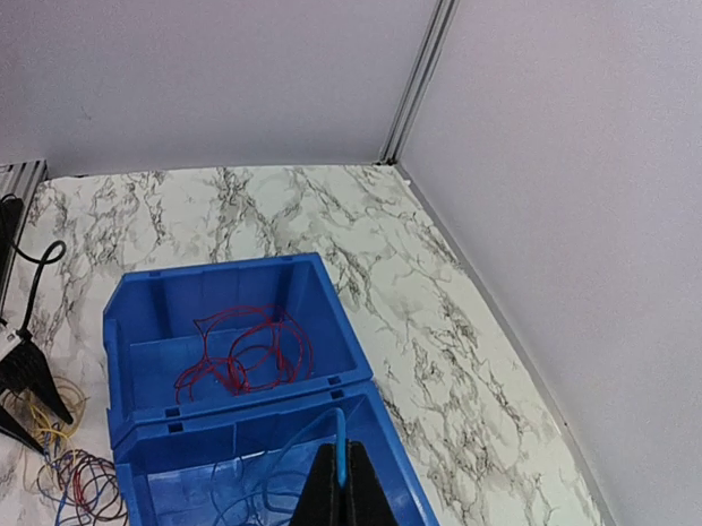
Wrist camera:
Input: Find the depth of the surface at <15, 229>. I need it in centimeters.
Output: 44 centimeters or so.
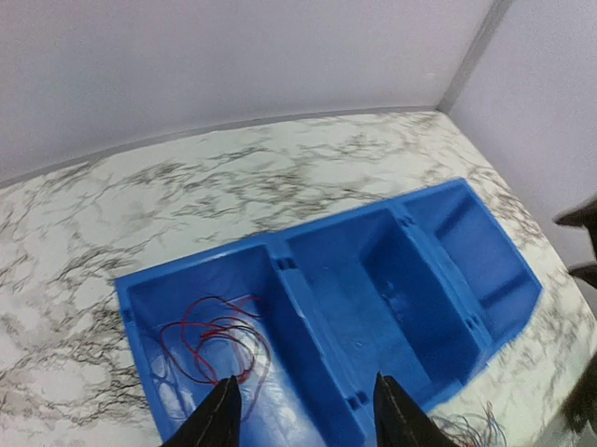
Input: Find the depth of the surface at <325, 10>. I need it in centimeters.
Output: 44 centimeters or so.
